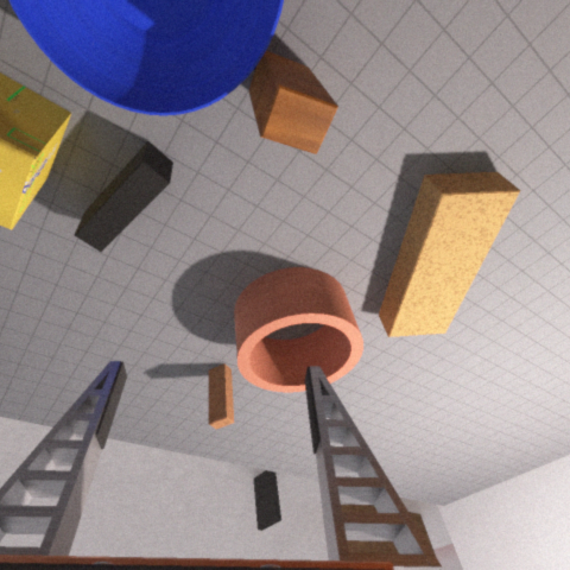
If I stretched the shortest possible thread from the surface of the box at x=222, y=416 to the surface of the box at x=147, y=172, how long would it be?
around 6.6 inches
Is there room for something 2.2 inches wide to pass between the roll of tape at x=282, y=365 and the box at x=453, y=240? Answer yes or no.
no
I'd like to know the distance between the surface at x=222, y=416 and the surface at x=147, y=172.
around 8.3 inches
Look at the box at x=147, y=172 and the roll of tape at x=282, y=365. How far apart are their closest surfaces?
around 4.1 inches
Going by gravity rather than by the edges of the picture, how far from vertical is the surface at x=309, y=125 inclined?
around 90°
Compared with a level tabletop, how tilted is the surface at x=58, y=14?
around 49°
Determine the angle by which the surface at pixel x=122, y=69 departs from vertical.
around 43°
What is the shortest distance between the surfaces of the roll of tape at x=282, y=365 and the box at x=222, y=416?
around 1.6 inches
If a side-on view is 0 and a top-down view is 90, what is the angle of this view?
around 47°
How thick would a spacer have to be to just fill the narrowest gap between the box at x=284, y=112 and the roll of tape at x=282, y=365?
around 4.5 inches
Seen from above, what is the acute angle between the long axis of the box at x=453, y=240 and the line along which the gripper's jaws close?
around 88°
